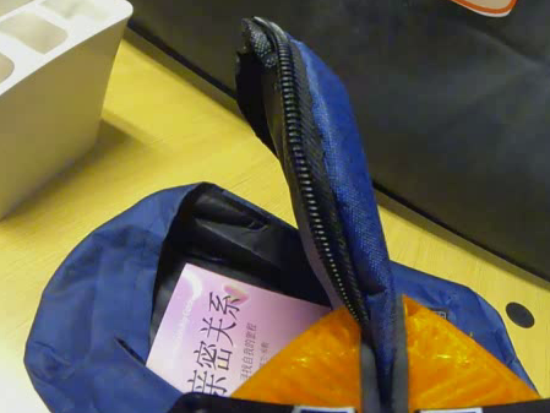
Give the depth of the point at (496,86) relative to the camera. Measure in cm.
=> 38.5
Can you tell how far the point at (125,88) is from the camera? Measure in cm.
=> 54.3
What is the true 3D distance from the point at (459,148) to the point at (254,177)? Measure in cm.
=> 27.1
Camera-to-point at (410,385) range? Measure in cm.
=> 8.7
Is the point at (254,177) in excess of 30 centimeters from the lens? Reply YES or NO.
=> YES
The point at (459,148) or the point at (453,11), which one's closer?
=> point at (453,11)
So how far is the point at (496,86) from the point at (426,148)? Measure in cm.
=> 13.3
